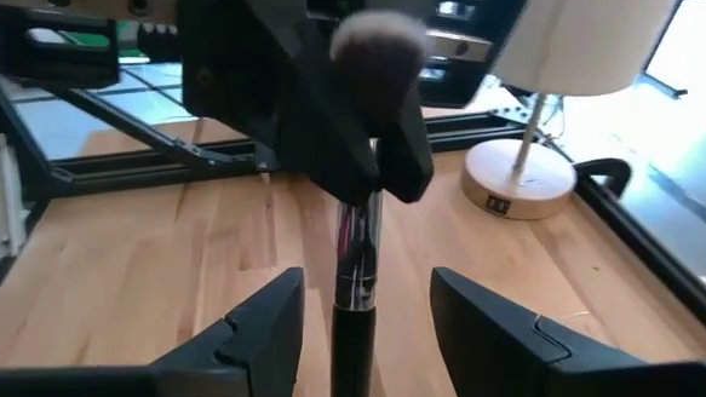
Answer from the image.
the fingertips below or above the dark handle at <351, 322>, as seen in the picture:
above
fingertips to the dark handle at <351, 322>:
1.3 cm
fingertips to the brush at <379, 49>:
6.0 cm
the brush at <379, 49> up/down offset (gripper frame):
up: 6.0 cm
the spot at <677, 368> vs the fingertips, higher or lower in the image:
lower
